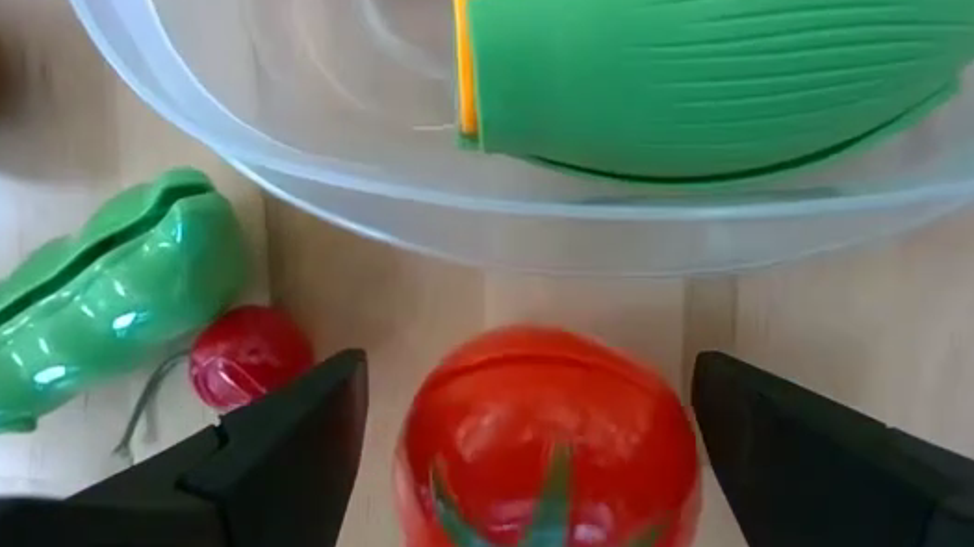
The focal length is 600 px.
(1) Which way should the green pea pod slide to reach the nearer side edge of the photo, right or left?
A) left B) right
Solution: A
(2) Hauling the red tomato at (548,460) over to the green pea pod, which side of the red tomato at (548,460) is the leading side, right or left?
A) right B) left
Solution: B
